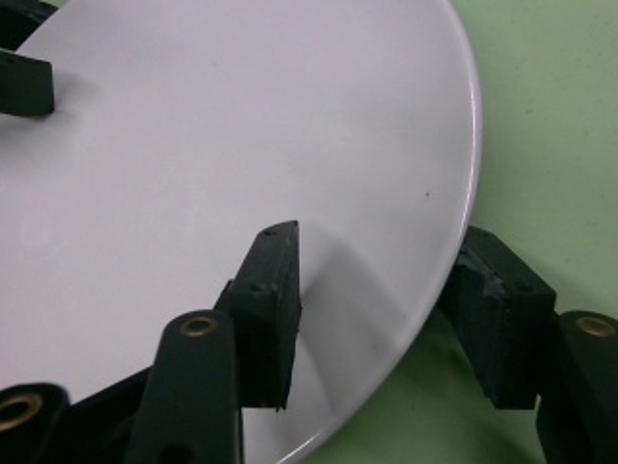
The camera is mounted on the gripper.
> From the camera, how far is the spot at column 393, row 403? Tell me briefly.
Around 10.0 centimetres.
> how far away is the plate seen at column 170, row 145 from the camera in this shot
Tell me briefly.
14.9 centimetres from the camera.
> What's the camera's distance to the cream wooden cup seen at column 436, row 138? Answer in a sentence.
There isn't a cream wooden cup in this view.
